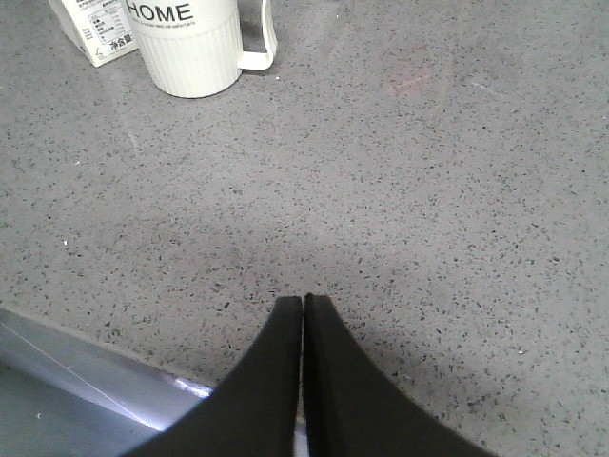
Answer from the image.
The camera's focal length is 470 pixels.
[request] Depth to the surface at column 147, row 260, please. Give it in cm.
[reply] 28.5
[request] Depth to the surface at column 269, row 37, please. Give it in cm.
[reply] 35.0
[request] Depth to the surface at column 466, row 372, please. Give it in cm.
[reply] 23.9
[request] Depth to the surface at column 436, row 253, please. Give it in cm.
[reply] 28.0
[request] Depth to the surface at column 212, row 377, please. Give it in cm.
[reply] 24.3
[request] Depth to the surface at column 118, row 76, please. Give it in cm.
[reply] 38.5
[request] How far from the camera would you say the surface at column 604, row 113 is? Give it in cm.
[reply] 34.1
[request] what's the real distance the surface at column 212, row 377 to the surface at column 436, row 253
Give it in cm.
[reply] 14.5
